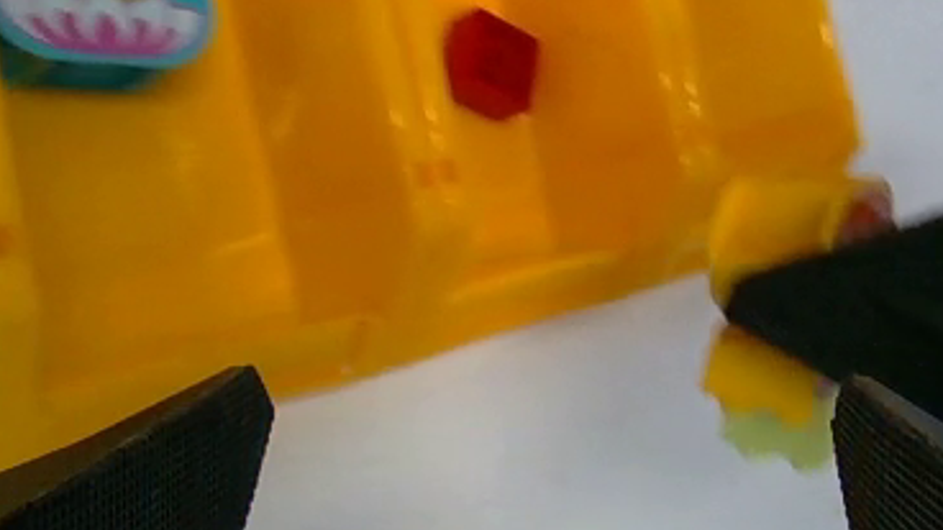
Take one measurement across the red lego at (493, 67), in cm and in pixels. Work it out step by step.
Real size ≈ 4.0 cm
Edge pixels: (493, 14), (493, 119)
Size in the image = 119 − 14 = 105 px
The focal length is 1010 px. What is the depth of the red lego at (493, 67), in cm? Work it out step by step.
Distance from the camera = focal length × real size ÷ size in the image = 1010 × 4.0 ÷ 105 = 38.5 cm
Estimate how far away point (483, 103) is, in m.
0.39
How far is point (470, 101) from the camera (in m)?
0.39
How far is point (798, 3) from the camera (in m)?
0.46
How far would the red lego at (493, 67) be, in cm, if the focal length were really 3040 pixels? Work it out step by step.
Distance from the camera = focal length × real size ÷ size in the image = 3040 × 4.0 ÷ 105 = 115.8 cm
